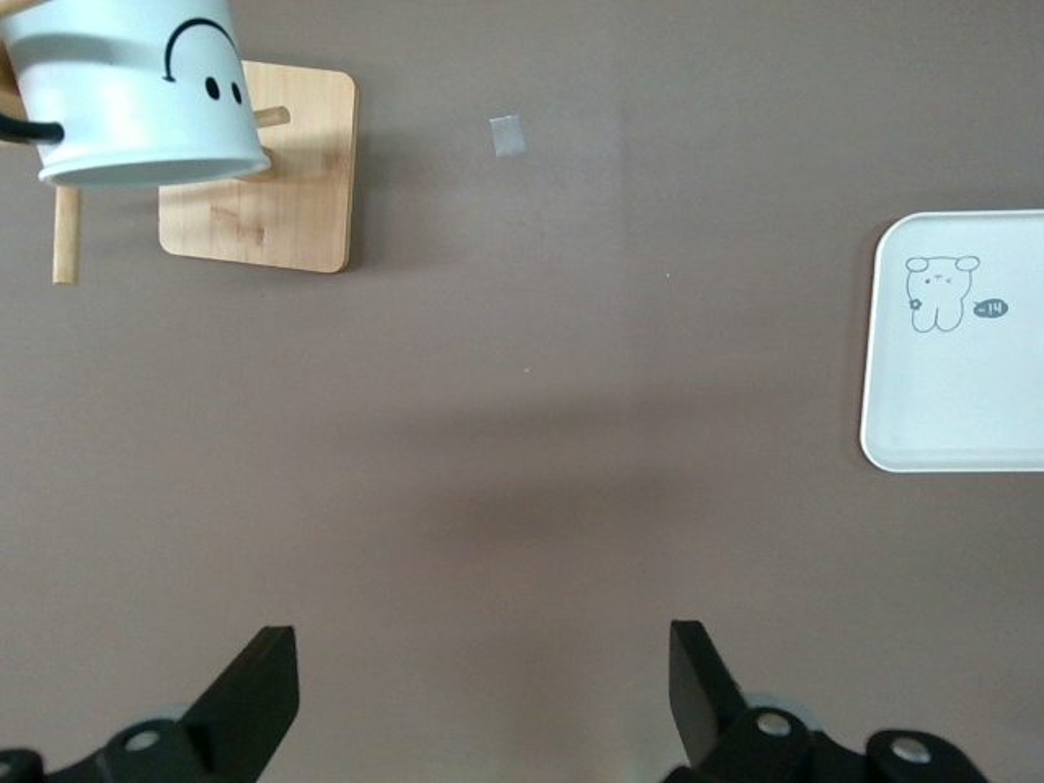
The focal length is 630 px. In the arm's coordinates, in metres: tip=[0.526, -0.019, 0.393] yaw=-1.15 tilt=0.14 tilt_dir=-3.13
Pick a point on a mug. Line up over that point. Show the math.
Mug: pixel (132, 85)
Spot straight below the gripper: (541, 369)
Error right in the image ≈ -0.150 m
Error up in the image ≈ 0.168 m
Image right, in the arm's axes = (cos(yaw), sin(yaw)) = (cos(-1.15), sin(-1.15)) = (0.408, -0.913)
Image up, in the arm's axes = (-sin(yaw), cos(yaw)) = (0.913, 0.408)
Move = error right · image right + error up · image up = -0.150 · (0.408, -0.913) + 0.168 · (0.913, 0.408) = (0.092, 0.205) m
Goal = tip + move = (0.526, -0.019) + (0.092, 0.205) = (0.618, 0.186) m
Distance to move = √(0.092² + 0.205²) = 0.225 m
Already lined up (within 0.02 m)? 0.225 ≥ 0.02, so no
